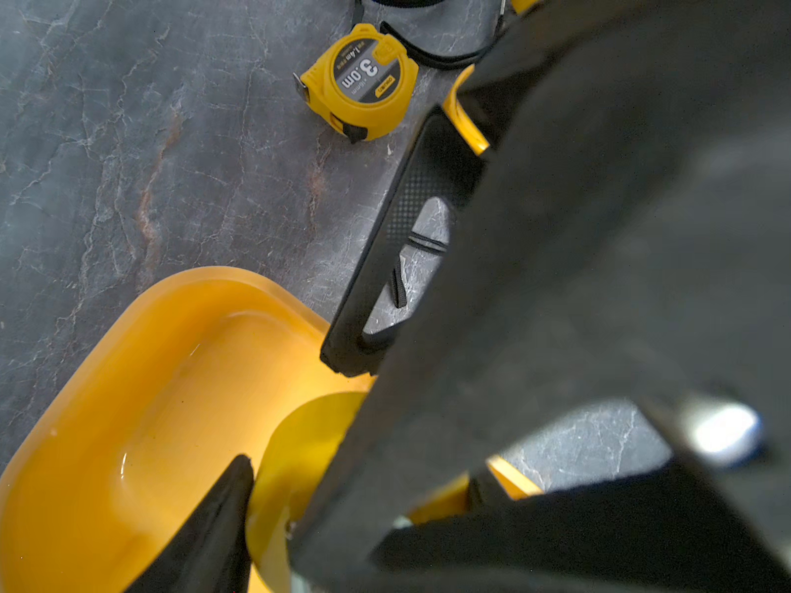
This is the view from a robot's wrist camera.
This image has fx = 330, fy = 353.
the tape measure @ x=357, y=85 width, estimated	6.2 cm
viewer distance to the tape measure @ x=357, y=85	19.9 cm
